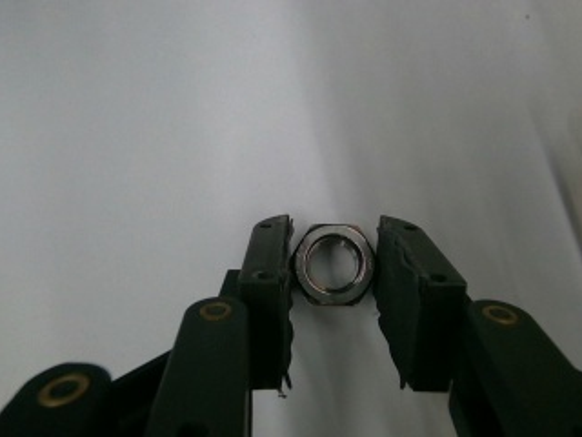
Which is at less depth: the surface at 233,124 or the silver hexagonal nut @ 333,264? -> the silver hexagonal nut @ 333,264
How far from the camera would you say the surface at 359,341 is? -> about 0.110 metres
Next, the distance between the surface at 491,241 and the silver hexagonal nut @ 333,264. -> about 0.053 metres
Depth order question: does the surface at 541,173 come after the surface at 275,294 going away from the camera? Write 1 for yes and 0 for no. -> 1
distance camera the surface at 482,130 -> about 0.120 metres
Guess how far the surface at 491,241 is from the lens. -> about 0.114 metres
I want to know how far the surface at 482,164 is from the camera. -> about 0.119 metres
